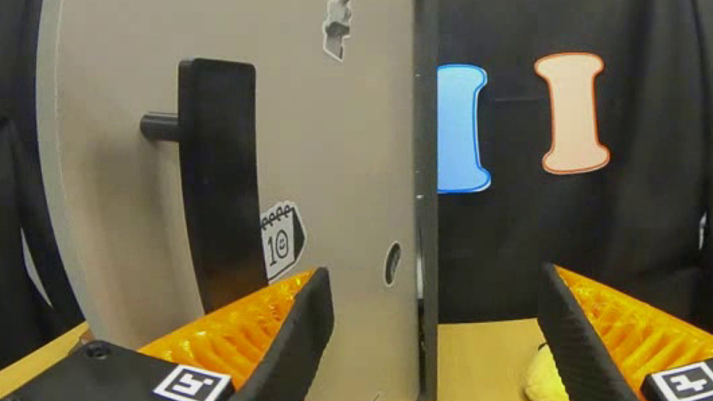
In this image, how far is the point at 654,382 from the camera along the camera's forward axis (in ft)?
0.226

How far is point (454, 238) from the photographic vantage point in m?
0.916

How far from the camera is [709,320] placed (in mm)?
744

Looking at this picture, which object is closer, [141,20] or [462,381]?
[141,20]

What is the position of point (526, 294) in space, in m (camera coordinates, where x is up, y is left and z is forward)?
(-0.267, -0.381, 0.940)

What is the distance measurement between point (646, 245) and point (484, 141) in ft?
1.605

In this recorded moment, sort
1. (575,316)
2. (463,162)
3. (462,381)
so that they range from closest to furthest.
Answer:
1. (575,316)
2. (462,381)
3. (463,162)

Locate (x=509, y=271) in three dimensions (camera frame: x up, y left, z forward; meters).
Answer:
(-0.195, -0.334, 0.927)

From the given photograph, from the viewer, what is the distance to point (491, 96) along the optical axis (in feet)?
2.764

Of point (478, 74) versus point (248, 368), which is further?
point (478, 74)

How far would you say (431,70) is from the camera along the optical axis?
0.386m

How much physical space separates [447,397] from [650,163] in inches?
27.80

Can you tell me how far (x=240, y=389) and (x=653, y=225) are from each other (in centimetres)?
101.5

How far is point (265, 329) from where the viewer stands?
12.4cm

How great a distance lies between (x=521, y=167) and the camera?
86.8 centimetres

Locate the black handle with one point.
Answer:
[218,180]

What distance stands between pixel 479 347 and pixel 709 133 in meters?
0.732

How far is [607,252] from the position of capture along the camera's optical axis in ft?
2.925
